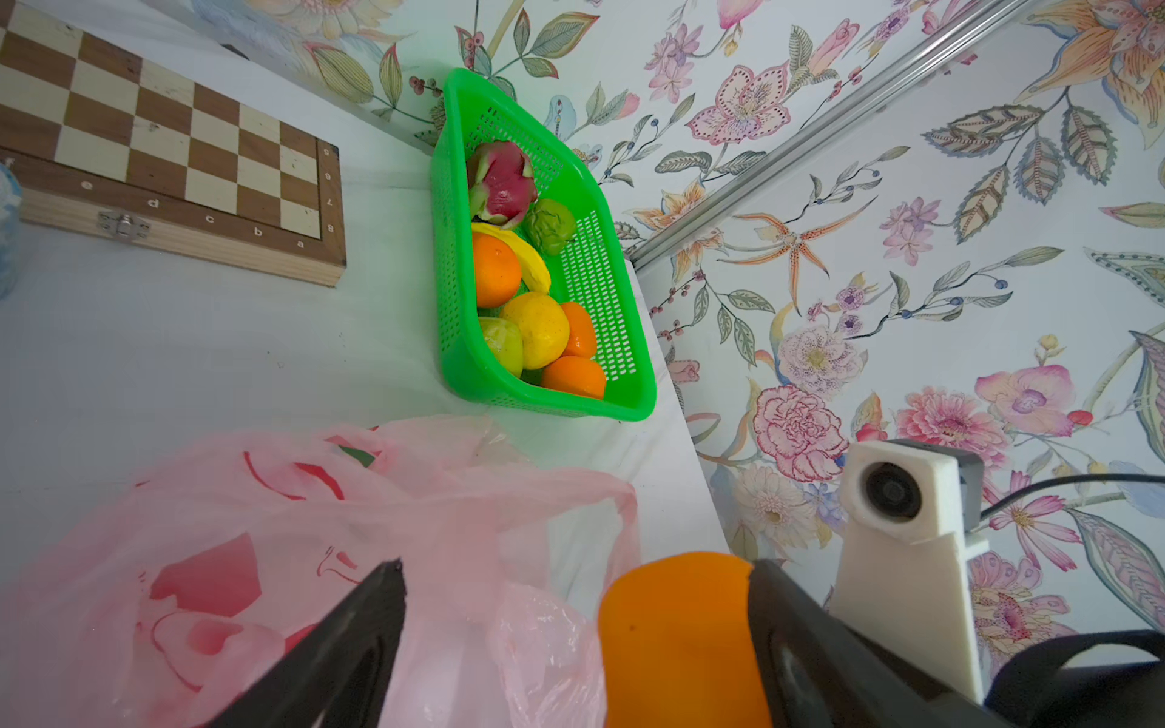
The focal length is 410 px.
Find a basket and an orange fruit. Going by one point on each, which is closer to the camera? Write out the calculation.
Basket: pixel (483, 114), depth ~ 49.2 cm
Orange fruit: pixel (495, 261), depth ~ 41.8 cm
Comparison: 41.8 < 49.2
Closer: orange fruit
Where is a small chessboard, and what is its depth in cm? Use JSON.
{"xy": [119, 138], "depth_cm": 24.4}
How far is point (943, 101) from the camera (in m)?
0.610
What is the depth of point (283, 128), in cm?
33.1
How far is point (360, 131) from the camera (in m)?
0.433
